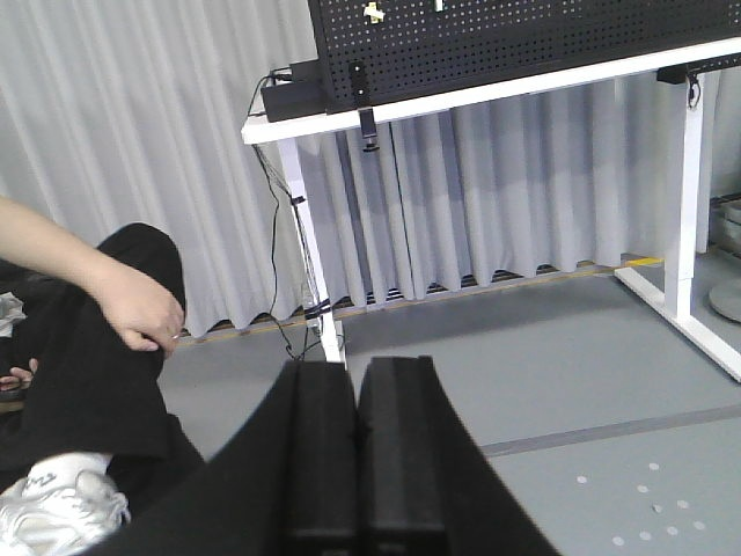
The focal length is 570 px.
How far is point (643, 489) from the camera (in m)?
1.18
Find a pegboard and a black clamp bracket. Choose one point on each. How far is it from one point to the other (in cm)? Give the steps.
Pegboard: at (423, 51), depth ≈ 113.5 cm
Black clamp bracket: at (359, 80), depth ≈ 114.3 cm
Offset in the image plane ≈ 13.7 cm
Depth offset = 114.3 - 113.5 = 0.8 cm
Straight-line distance = √(offset in the image plane² + depth offset²) = √(13.7² + 0.8²) = 13.7 cm
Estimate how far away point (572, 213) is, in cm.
201.5
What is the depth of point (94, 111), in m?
1.79
